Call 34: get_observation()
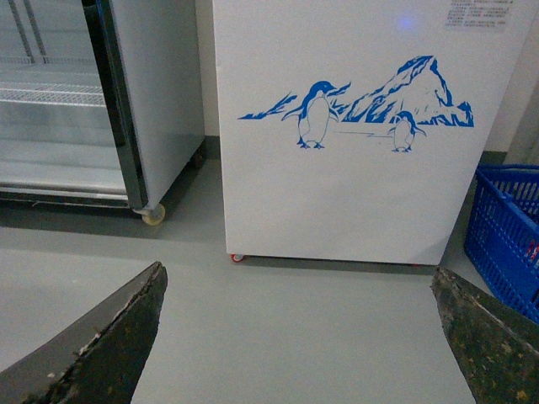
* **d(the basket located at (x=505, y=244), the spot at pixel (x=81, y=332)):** 83.0 cm.
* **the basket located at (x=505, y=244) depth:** 70.0 cm.
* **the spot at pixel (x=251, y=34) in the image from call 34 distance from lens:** 54.5 cm.
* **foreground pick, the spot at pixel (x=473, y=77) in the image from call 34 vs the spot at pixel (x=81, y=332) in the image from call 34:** The spot at pixel (x=81, y=332) in the image from call 34.
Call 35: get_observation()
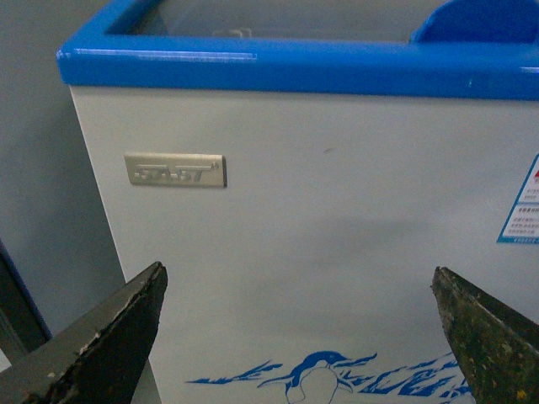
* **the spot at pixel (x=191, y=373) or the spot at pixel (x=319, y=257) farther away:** The spot at pixel (x=191, y=373).
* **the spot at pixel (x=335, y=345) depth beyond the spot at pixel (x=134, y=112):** 10.7 cm.
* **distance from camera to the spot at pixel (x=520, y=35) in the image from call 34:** 51.3 cm.
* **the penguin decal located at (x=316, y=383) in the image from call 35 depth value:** 36.2 cm.
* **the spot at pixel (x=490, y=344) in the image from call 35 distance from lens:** 7.8 cm.
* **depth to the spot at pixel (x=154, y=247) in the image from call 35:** 27.9 cm.
